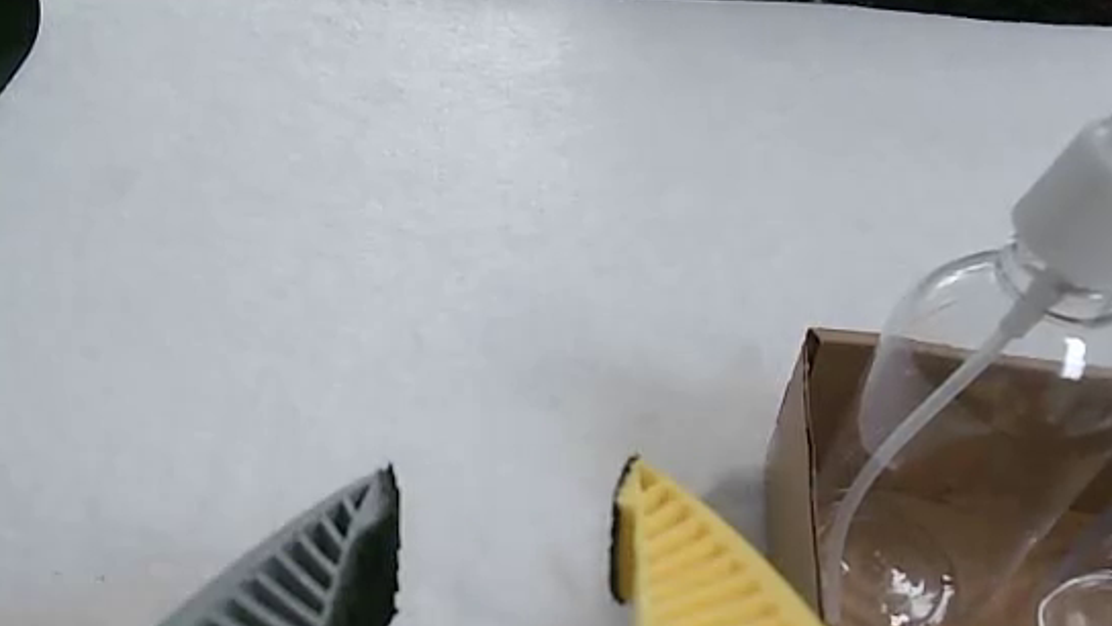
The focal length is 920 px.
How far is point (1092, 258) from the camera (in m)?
0.140
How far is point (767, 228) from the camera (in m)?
0.344
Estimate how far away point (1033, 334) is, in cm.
15.6
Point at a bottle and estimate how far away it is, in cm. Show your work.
Position in the image: (980, 426)
Endpoints: (898, 307), (1094, 474)
Size in pixels = √((1094 - 898)² + (474 - 307)²) = 257 px
Actual size ≈ 4.7 cm
Depth = focal length × actual size / size in pixels = 920 × 4.7 / 257 = 16.8 cm
